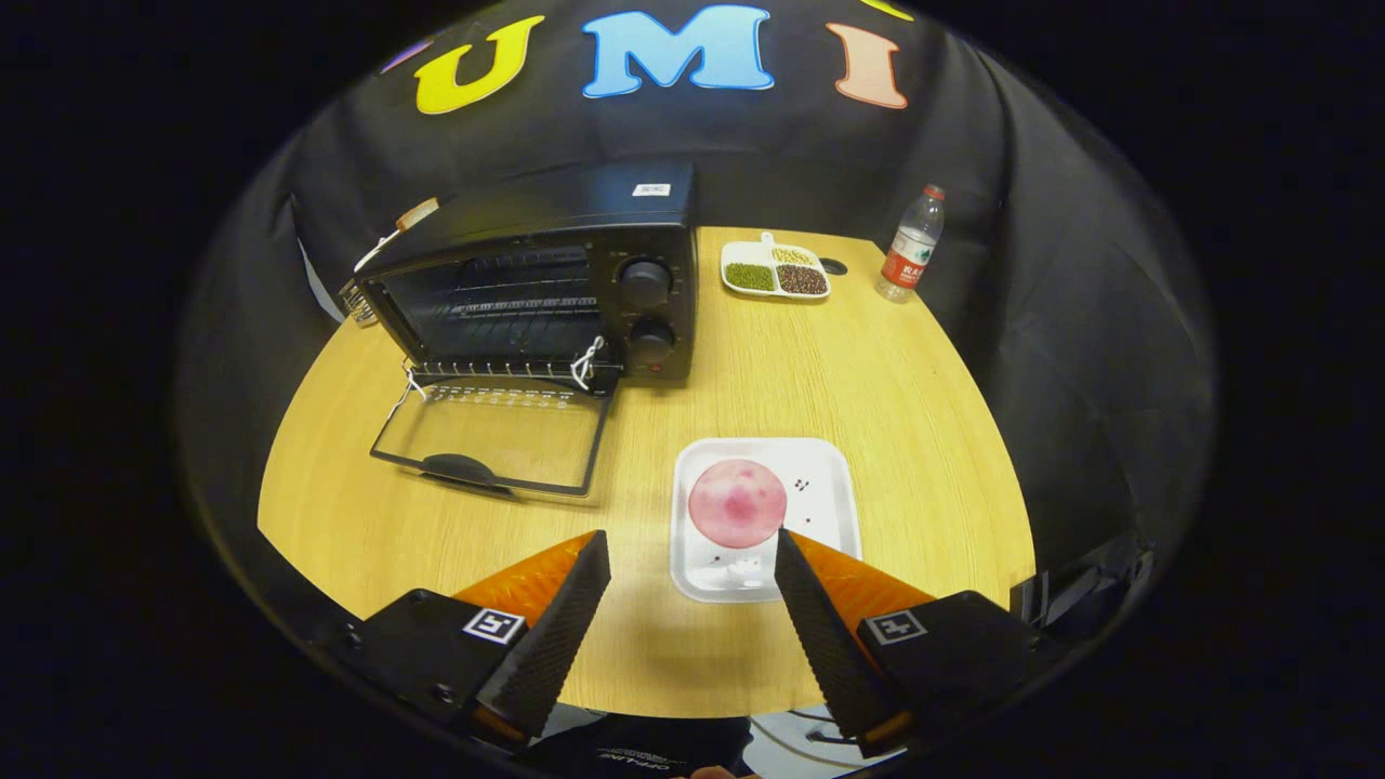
[request] How broad is the pink food in mm? Roughly is fine.
[reply] I'd say 83 mm.
[request] distance from camera to the pink food in mm? Roughly is fine.
[reply] Its depth is about 279 mm.
